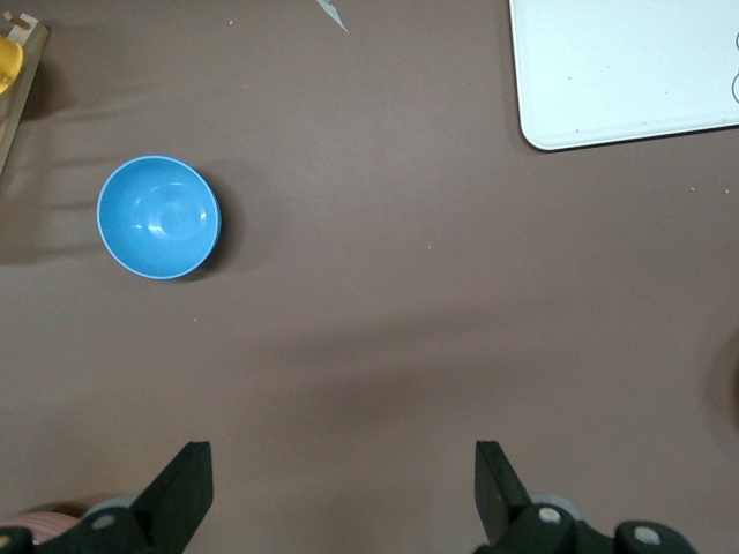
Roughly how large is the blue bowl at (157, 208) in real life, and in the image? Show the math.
Actual span ≈ 13.2 cm
Edge pixels: (113, 172), (202, 261)
Apparent span = √((202 − 113)² + (261 − 172)²) = 126 px
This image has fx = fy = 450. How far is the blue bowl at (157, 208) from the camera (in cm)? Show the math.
Depth = focal length × actual span ÷ apparent span = 450 × 13.2 ÷ 126 = 47.1 cm
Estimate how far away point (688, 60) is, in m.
0.51
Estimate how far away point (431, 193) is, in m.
0.53
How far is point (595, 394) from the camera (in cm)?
56.0
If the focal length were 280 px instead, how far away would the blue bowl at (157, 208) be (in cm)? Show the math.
Depth = focal length × actual span ÷ apparent span = 280 × 13.2 ÷ 126 = 29.3 cm
